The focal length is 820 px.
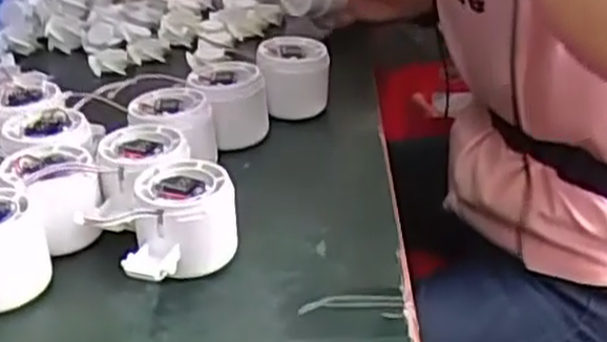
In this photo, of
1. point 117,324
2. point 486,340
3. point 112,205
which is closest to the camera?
point 117,324

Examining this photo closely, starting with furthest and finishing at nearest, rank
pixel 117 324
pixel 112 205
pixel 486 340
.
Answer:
1. pixel 486 340
2. pixel 112 205
3. pixel 117 324

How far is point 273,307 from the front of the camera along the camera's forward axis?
44.4 cm

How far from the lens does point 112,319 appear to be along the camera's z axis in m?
0.44

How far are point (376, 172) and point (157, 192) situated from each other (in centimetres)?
23.1

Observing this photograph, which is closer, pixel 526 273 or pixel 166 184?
pixel 166 184

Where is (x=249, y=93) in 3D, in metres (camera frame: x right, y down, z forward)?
(-0.040, -0.057, 0.605)

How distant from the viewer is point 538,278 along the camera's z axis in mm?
742

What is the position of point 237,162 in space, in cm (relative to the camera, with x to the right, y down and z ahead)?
(-4.7, -0.6, 58.6)

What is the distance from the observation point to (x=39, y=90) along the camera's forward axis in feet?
1.93

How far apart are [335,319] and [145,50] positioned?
422 mm

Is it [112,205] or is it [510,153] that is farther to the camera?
[510,153]

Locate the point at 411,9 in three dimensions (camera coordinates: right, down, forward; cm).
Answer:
(11.6, -17.3, 88.3)

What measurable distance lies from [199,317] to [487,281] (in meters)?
0.39

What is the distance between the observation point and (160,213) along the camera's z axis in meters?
0.45

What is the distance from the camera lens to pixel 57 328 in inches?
17.32

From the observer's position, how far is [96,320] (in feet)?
1.46

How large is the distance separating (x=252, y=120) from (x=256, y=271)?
173 mm

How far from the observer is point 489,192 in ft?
2.60

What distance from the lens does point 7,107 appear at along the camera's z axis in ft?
1.86

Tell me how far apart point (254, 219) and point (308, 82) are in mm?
158

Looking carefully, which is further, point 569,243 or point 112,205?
point 569,243

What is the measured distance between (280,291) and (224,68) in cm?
21.6
